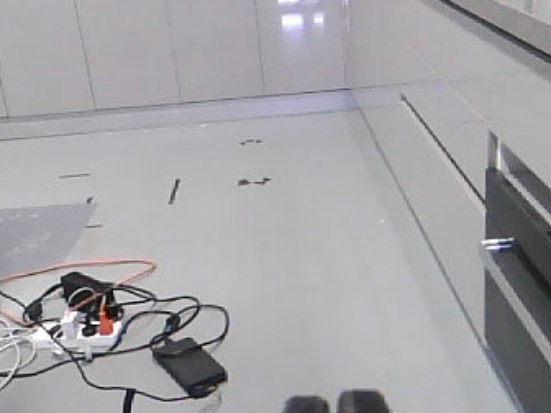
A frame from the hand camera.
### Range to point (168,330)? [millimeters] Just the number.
2068

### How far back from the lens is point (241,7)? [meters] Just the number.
3.72

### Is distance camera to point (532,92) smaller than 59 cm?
Nope.

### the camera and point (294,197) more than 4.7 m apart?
Nope.

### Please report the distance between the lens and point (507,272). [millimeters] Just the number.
1359

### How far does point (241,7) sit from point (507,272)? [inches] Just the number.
103

